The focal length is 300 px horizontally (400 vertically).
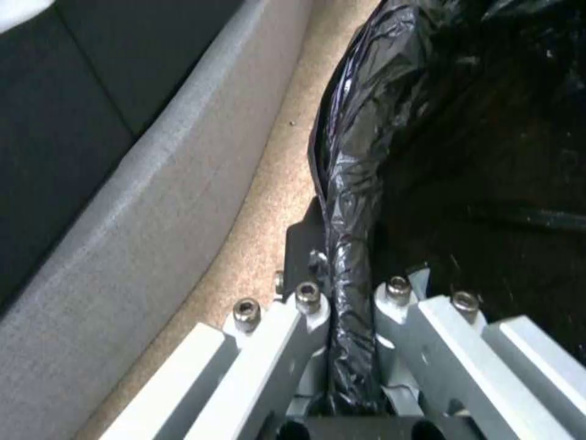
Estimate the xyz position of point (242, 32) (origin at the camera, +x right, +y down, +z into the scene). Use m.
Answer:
(-0.075, -0.216, 0.452)

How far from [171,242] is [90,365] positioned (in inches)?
5.71

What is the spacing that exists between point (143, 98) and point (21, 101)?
120 mm

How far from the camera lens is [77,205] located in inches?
11.87

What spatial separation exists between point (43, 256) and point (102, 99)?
0.13m

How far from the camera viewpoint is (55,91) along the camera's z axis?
0.872 feet

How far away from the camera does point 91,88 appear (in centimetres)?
29.7

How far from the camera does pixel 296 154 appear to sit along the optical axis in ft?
1.86

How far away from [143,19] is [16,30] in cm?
12.8

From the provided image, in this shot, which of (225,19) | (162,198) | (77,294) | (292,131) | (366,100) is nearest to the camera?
(366,100)

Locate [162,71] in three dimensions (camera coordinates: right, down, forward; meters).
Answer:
(-0.159, -0.138, 0.365)

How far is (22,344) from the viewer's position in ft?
0.93

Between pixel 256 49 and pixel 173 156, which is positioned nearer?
pixel 173 156

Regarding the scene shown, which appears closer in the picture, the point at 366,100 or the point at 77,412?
the point at 366,100

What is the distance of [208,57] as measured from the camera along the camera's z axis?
416 millimetres

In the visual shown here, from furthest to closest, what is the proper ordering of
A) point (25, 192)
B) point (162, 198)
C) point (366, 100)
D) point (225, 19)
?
point (225, 19) > point (162, 198) > point (25, 192) > point (366, 100)

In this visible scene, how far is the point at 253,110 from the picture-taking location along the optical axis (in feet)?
1.68

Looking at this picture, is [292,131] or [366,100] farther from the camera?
[292,131]

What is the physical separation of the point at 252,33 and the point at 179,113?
0.560 ft

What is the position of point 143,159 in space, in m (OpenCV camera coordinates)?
(-0.172, -0.054, 0.343)

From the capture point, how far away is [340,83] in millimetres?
121

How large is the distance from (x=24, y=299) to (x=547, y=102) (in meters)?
0.43

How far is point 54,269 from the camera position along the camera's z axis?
0.29m
